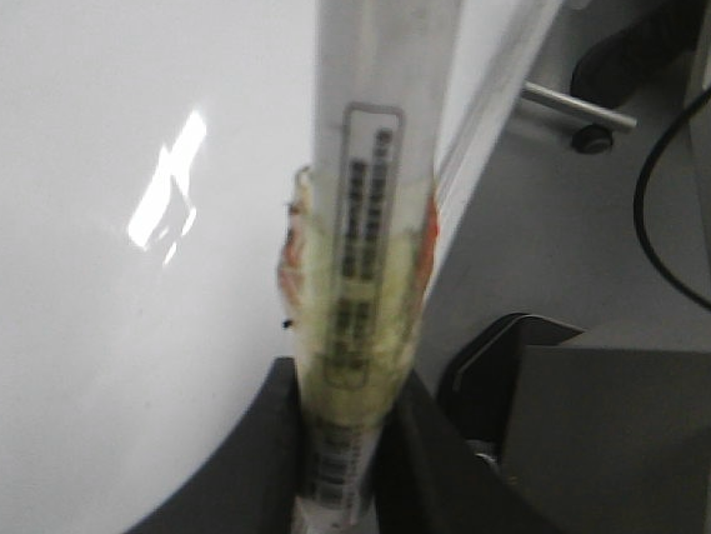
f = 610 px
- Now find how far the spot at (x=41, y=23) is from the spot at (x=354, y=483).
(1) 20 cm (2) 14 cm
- 2
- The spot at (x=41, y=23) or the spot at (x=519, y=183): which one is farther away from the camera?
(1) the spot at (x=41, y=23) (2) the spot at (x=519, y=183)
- 2
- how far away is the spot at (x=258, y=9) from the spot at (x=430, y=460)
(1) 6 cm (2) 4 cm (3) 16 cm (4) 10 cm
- 3
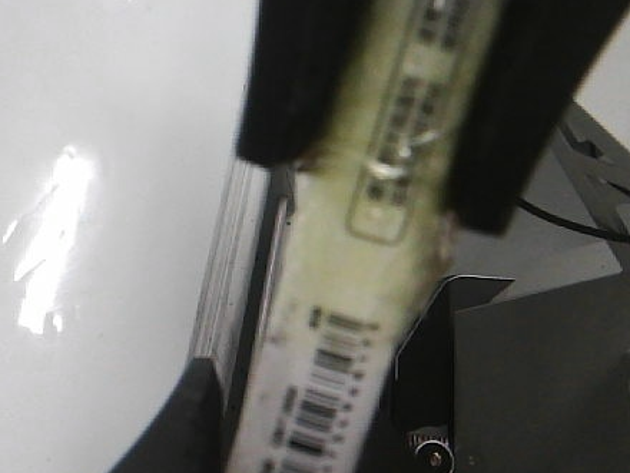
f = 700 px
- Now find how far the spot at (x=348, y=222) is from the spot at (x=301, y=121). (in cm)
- 1 cm
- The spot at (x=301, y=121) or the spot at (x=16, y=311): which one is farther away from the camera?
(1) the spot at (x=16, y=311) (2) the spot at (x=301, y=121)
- 1
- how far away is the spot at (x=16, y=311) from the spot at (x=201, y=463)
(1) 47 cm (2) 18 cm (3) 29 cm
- 2
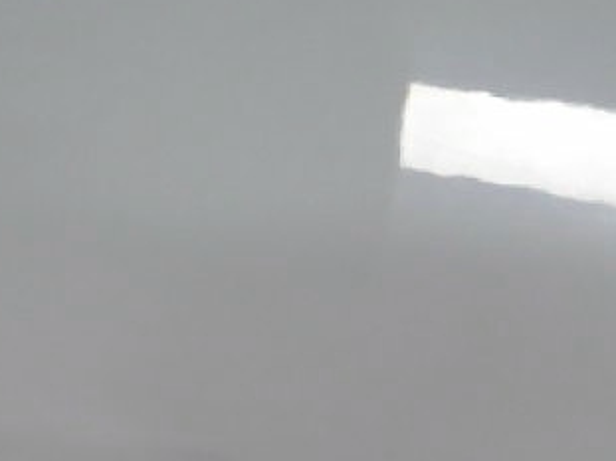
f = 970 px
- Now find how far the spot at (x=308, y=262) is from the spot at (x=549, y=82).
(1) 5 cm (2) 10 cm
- 1
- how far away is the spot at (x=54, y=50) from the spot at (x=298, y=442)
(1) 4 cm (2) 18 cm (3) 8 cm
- 3
